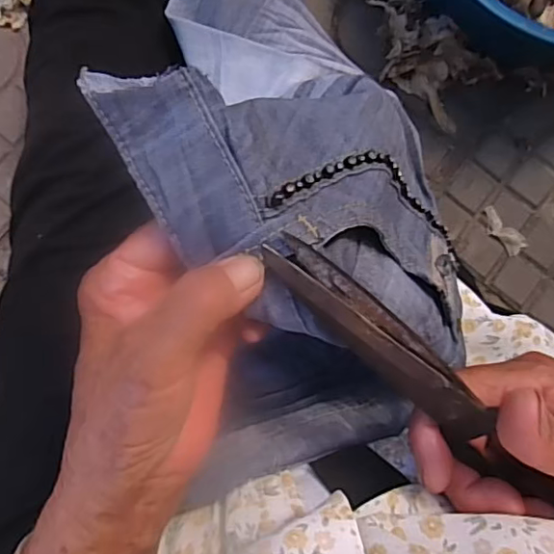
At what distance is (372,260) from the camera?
0.823ft

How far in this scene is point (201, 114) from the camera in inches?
8.08

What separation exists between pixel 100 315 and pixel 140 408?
41mm

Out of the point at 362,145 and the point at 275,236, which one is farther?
the point at 362,145

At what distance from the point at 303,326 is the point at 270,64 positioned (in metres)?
0.249

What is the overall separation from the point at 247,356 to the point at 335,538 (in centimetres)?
13.7

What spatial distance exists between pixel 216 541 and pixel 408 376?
125 millimetres

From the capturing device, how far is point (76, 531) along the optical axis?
21.8 centimetres

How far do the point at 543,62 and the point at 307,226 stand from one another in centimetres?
52.9

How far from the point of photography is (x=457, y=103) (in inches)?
24.75

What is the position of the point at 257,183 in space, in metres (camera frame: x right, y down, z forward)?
(-0.007, -0.036, 0.210)

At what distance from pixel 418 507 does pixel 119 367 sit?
0.458ft

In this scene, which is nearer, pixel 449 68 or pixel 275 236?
pixel 275 236

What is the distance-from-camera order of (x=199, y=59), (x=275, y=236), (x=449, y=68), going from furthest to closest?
(x=449, y=68) > (x=199, y=59) > (x=275, y=236)

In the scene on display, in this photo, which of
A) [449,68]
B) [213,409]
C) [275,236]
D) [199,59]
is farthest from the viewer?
[449,68]

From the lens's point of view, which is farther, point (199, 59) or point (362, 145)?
point (199, 59)

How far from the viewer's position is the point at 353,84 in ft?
0.940

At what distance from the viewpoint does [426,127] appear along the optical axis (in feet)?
2.036

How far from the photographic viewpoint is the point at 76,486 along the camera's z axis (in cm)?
21.5

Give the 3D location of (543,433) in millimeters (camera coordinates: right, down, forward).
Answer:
(91, 52, 202)

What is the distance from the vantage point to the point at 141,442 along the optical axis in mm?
208

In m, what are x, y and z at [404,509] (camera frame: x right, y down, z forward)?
(0.053, 0.095, 0.247)

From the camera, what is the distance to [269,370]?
32.9 centimetres
